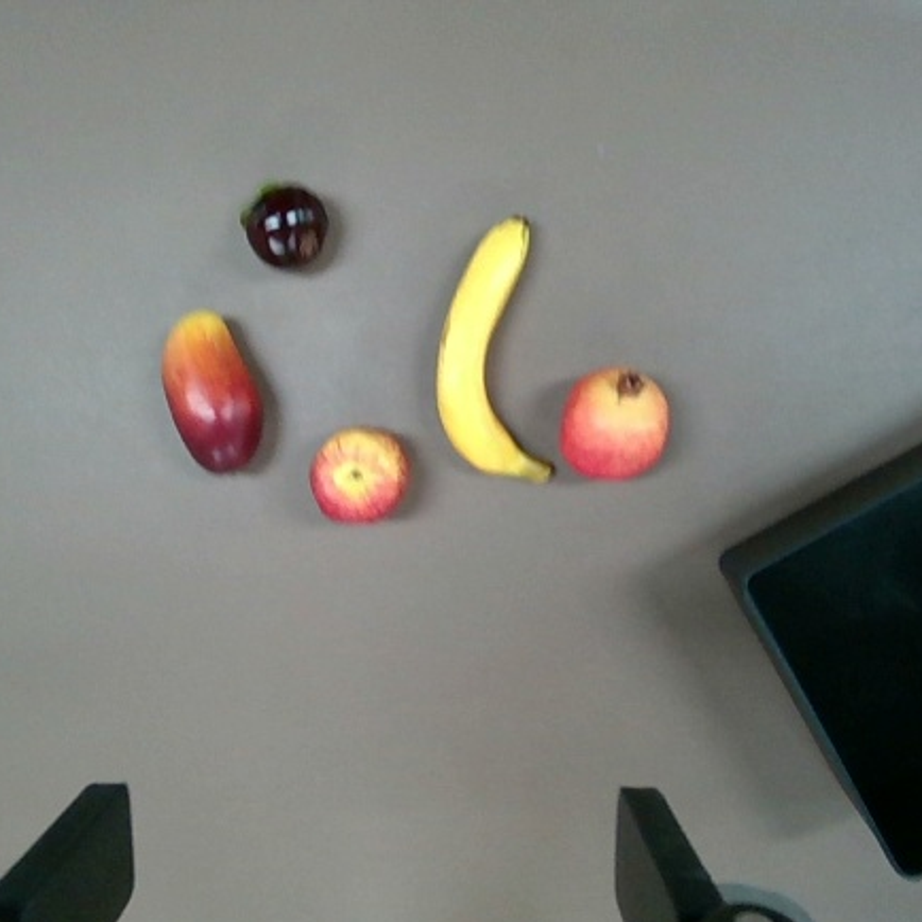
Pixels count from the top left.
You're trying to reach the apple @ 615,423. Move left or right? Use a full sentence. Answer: The apple @ 615,423 is positioned to the gripper's right.
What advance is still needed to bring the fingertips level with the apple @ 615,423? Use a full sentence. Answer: Depth-wise, along the approach, the apple @ 615,423 lies in front of the fingers by 40.0 cm.
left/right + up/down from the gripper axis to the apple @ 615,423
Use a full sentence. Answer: To line the gripper up with the apple @ 615,423 in its own frame, it should move 13.7 cm right and 9.2 cm up.
